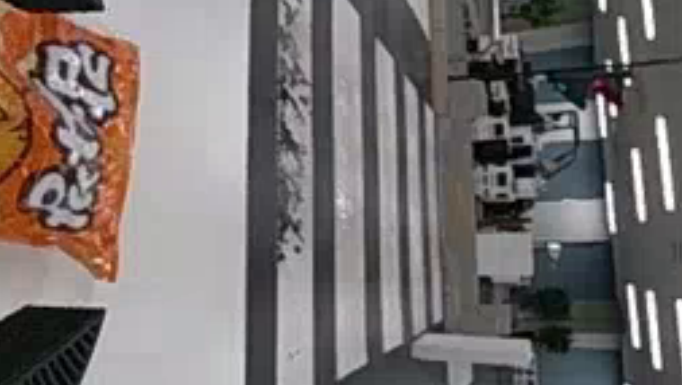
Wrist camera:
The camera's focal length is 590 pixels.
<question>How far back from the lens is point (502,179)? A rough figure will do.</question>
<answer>Maybe 9.1 metres.</answer>
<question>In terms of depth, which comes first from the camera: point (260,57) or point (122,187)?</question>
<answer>Point (122,187) is nearer the lens.</answer>
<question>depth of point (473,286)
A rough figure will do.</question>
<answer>I'd say 7.6 metres.</answer>
